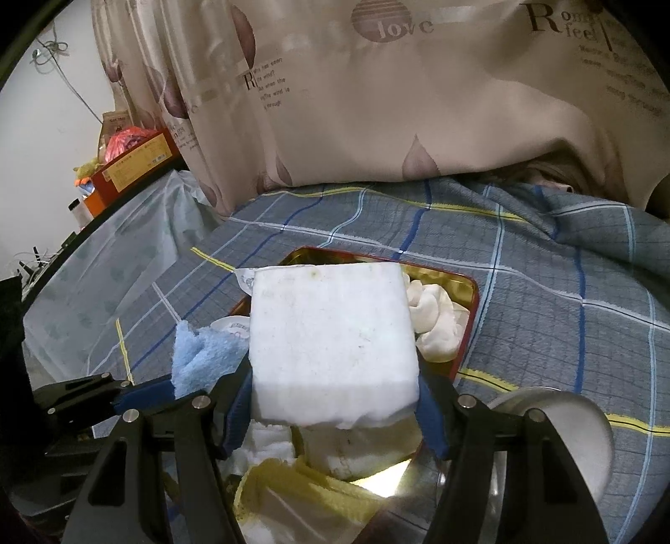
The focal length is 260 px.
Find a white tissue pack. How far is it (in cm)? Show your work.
Pixel: (333, 352)
Edges: (249, 350), (414, 343)
Span in pixels = sqrt((414 - 249)^2 + (350 - 343)^2) = 165 px
Actual span: about 6.9 cm
Depth = focal length * actual span / span in pixels = 260 * 6.9 / 165 = 10.9 cm
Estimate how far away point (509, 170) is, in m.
0.246
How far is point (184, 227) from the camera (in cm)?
78.0
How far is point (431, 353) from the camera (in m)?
0.147
